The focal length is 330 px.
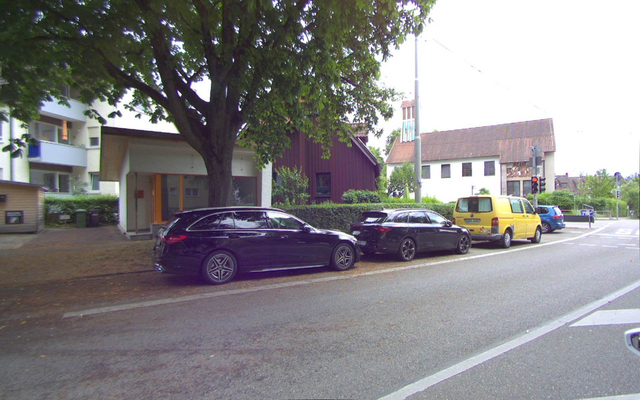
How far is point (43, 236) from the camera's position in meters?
12.5

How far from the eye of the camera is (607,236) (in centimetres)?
1547

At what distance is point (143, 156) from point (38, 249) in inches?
182

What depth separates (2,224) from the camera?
1380 centimetres

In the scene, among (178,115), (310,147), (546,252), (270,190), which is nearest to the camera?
(178,115)

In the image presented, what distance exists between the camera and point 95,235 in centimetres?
1277

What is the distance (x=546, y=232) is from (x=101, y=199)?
2452cm

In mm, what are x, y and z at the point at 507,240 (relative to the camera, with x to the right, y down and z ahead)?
(6986, 1387, 12423)

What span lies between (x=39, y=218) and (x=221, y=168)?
1215 cm

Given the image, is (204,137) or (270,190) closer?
(204,137)

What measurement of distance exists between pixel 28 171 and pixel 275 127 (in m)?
19.3

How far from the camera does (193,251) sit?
596cm

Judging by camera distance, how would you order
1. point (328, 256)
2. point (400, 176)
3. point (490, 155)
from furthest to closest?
1. point (490, 155)
2. point (400, 176)
3. point (328, 256)

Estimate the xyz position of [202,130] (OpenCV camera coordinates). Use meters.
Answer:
(-3.38, -1.96, 9.24)

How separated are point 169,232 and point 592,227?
954 inches

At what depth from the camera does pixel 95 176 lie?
21.1m

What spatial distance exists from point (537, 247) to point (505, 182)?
42425 mm

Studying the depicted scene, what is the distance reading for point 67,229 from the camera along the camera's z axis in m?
14.8

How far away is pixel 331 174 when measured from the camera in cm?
1945

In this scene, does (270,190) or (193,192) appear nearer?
(270,190)

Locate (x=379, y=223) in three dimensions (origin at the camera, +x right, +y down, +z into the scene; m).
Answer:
(1.54, 0.56, 8.91)

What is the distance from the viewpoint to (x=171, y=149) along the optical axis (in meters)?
13.3

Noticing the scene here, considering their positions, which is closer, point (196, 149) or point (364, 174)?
point (196, 149)
